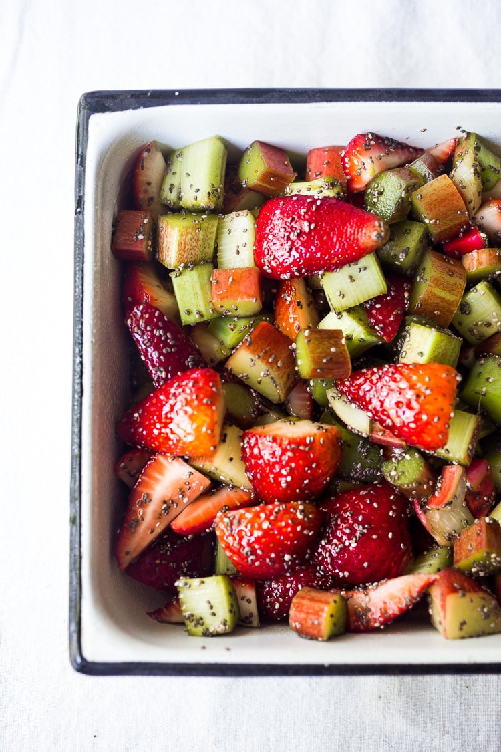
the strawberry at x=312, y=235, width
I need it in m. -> roughly 0.026 meters
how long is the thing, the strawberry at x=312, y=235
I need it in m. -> roughly 0.045 meters
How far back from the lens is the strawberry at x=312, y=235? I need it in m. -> roughly 0.308 meters
